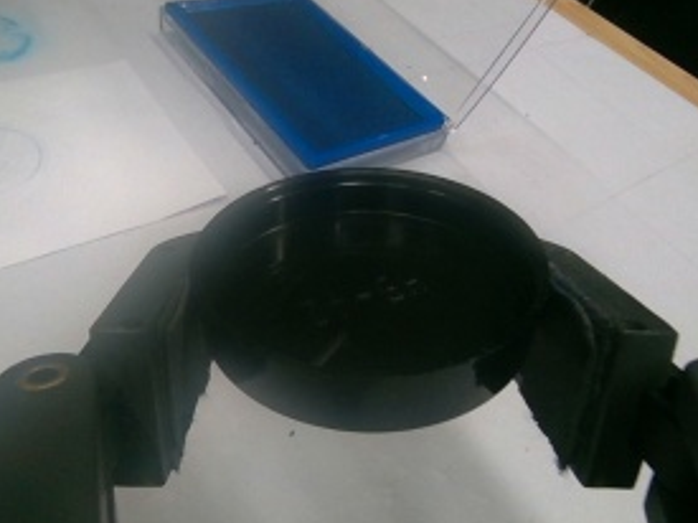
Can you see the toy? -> No.
Give a pixel on a round black cap, and its distance along the optical axis in m. -> 366,298, 0.108 m
Could you check which is nearer to the camera, pixel 171,196 or pixel 199,361? -> Pixel 199,361.
